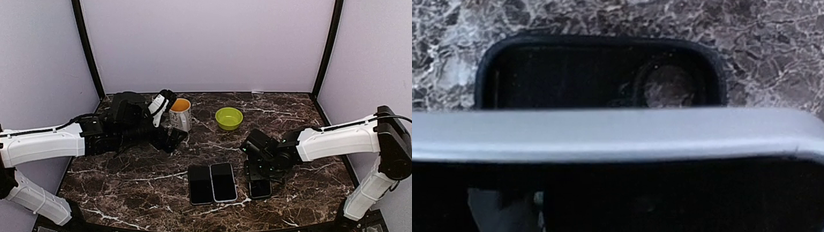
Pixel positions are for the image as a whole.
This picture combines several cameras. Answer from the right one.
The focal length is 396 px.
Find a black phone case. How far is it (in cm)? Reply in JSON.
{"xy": [598, 72], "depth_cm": 12.4}
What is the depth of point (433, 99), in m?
0.127
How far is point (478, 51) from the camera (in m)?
0.127
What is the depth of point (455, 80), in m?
0.127
